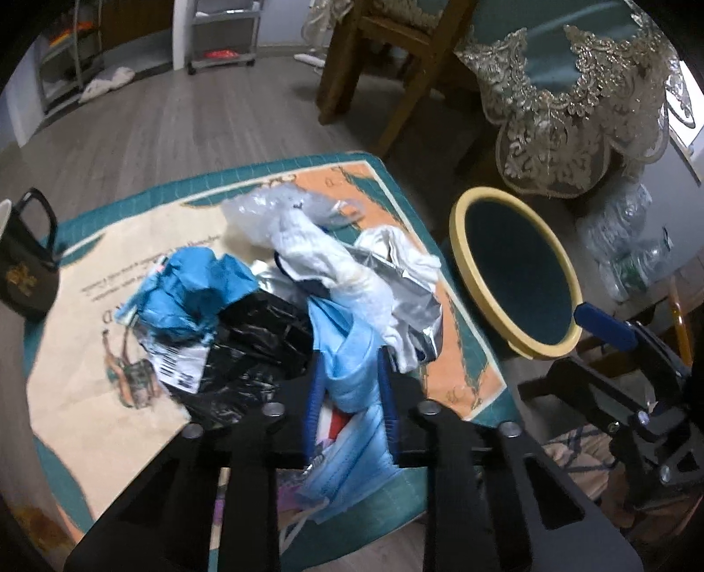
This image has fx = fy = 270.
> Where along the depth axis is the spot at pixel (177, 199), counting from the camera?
I'd estimate 24.2cm.
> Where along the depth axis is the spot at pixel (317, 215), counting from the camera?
I'd estimate 24.8cm.
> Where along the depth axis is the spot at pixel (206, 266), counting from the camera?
I'd estimate 11.5cm.
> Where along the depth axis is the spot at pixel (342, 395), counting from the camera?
I'd estimate 13.2cm.
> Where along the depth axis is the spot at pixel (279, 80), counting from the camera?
I'd estimate 88.1cm.
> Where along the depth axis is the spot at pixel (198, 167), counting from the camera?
I'd estimate 56.3cm.
